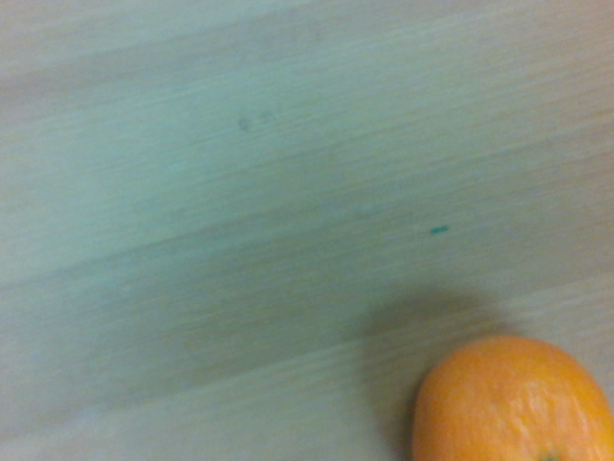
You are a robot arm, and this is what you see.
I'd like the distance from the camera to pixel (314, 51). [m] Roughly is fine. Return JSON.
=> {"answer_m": 0.27}
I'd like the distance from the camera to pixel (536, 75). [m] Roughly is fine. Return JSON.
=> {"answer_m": 0.28}
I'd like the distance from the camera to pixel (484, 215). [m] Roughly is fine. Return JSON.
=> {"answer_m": 0.27}
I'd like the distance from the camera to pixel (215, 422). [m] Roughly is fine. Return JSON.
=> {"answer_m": 0.26}
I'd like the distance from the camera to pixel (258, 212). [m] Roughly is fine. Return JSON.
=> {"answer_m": 0.27}
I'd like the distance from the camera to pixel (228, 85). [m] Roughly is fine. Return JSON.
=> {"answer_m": 0.27}
